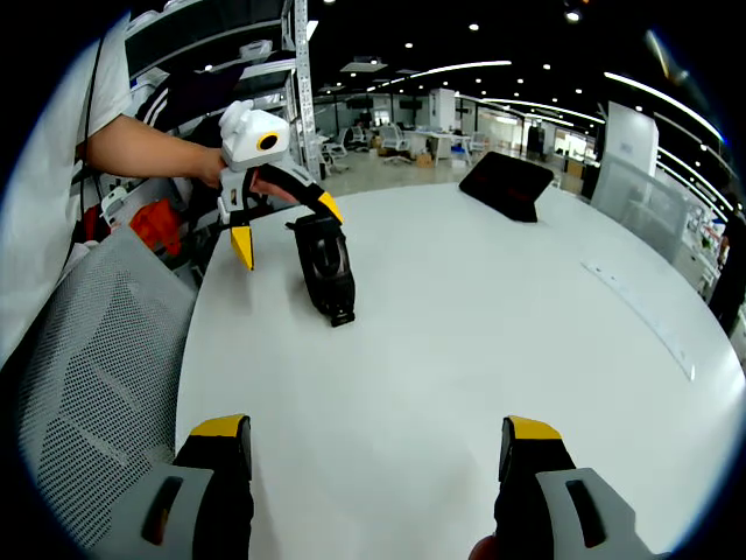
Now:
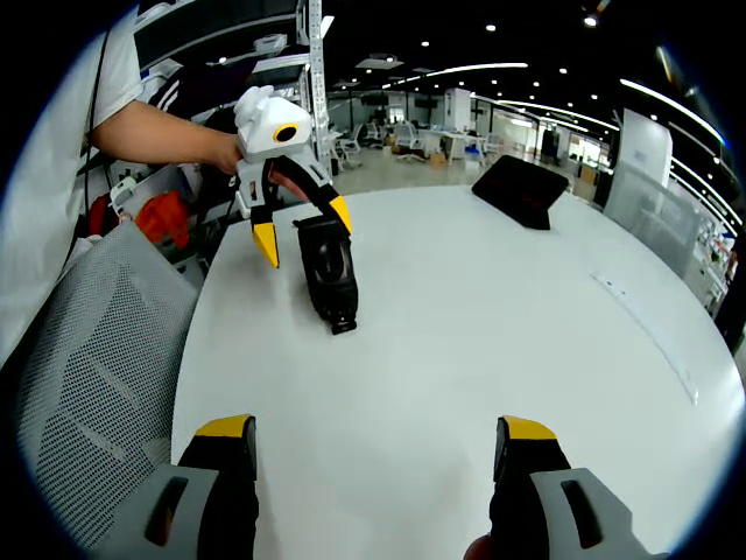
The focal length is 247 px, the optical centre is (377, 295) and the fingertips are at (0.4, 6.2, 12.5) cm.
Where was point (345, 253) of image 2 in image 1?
[341, 248]
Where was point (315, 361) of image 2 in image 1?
[313, 357]
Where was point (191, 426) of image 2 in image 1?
[188, 427]
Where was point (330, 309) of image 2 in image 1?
[328, 303]
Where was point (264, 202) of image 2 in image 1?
[242, 207]
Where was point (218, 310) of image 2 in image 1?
[216, 311]
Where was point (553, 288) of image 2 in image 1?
[545, 278]
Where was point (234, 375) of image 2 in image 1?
[235, 373]
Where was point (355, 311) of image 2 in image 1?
[352, 303]
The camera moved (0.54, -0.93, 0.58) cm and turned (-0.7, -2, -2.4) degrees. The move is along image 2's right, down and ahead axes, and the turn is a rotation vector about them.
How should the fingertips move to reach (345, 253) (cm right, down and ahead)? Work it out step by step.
Same point in image 1: (341, 248)
Lens distortion: small
Corrected for the turn = (341, 248) rotated by (0.7, 2, 2.4) degrees = (352, 244)
Shift in y = 244 - 253 = -9 px, too small to triangulate
Depth by eye ≈ 22.1 cm
Right of the camera = (x - centre x) × depth / focal length = (345 - 377) × 22.1 / 247 = -2.9 cm
Down from the camera = (y - centre y) × depth / focal length = (253 - 295) × 22.1 / 247 = -3.8 cm
From the fingertips = (right, down, depth) - fingertips = (-2.9, -3.8, 22.1) - (0.4, 6.2, 12.5) = (-3.3, -10.0, 9.6) cm
Would closing now pinch that exact spot? no
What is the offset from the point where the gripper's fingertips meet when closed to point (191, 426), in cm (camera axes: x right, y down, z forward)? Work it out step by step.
Same point in image 1: (188, 427)
Lens distortion: too large to triangulate
Depth by eye ≈ 14.4 cm
Right of the camera ≈ -15.9 cm
Down from the camera ≈ 11.2 cm
From the fingertips = (right, down, depth) - fingertips = (-15.9, 11.2, 14.4) - (0.4, 6.2, 12.5) = (-16.3, 5.0, 1.9) cm
Would closing now pinch that exact spot? no
